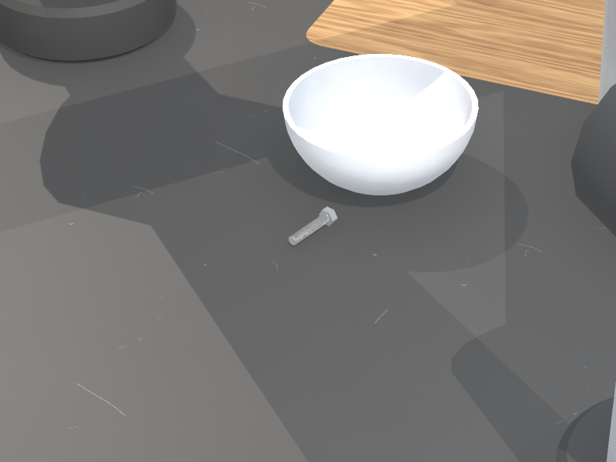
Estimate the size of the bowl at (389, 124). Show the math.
Actual span ~ 9.2 cm
Edges: (286, 124), (474, 124)
Span in pixels = 474 - 286 = 188 px
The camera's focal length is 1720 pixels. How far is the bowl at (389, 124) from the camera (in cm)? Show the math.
Distance = focal length * actual span / span in pixels = 1720 * 9.2 / 188 = 84.2 cm
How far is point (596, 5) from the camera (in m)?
1.014
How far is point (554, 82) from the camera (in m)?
0.946
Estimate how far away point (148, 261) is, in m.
0.823
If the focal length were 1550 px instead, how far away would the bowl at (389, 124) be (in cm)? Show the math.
Distance = focal length * actual span / span in pixels = 1550 * 9.2 / 188 = 75.9 cm
